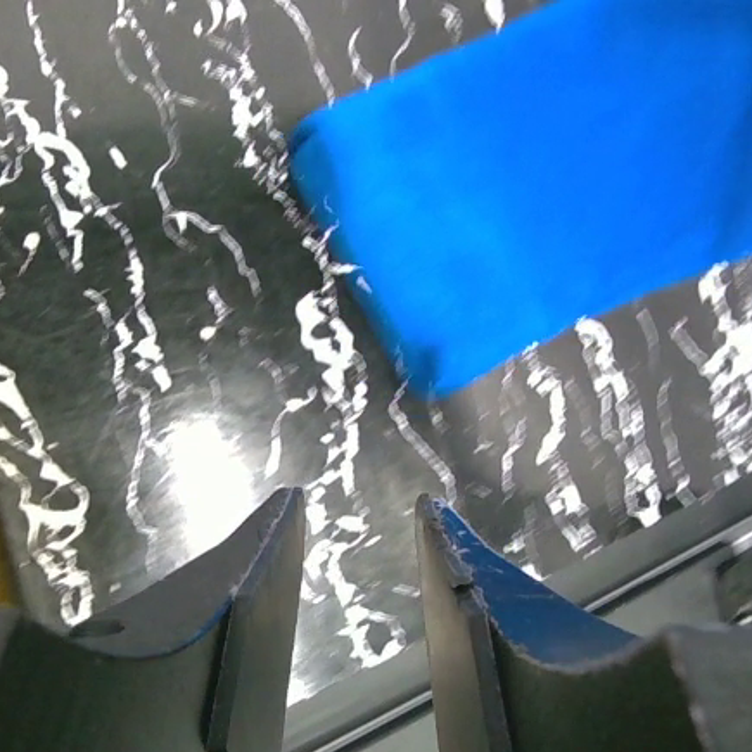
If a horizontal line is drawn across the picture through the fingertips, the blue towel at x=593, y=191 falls above it.
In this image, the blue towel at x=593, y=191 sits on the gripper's right.
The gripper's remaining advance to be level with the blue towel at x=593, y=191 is 253 mm.
